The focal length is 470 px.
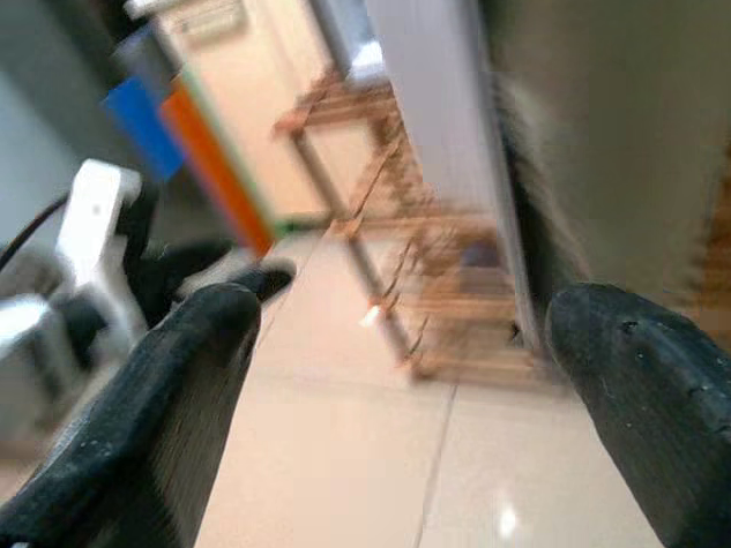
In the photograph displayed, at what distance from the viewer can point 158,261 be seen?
281mm

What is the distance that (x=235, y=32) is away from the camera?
1065 mm

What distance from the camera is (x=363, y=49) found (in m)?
0.580

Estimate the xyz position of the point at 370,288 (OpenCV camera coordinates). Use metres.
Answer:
(0.007, 0.026, 0.836)

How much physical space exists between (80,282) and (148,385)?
215mm

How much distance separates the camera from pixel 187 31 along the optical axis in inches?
43.64

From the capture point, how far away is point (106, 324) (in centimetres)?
24.7

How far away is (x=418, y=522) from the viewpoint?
2.685 ft

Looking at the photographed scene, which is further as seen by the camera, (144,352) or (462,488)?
(462,488)

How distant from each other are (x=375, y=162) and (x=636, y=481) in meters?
0.811

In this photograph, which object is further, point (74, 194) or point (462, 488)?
point (462, 488)

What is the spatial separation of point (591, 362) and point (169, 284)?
25.5 cm

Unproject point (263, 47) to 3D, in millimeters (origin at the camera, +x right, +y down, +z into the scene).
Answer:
(-237, -525, 1068)

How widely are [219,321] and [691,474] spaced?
0.248 feet

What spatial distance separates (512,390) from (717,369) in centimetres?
91.1

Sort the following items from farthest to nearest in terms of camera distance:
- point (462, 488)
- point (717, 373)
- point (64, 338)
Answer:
point (462, 488), point (64, 338), point (717, 373)

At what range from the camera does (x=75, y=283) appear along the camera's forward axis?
0.798 feet

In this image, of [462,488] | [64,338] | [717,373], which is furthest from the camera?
[462,488]

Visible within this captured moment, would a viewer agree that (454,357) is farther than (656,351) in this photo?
Yes

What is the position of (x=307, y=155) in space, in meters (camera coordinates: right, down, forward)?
(-0.085, -0.173, 0.671)

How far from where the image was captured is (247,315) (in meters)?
0.095

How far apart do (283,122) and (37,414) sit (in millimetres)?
473

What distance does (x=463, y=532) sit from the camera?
0.788 metres
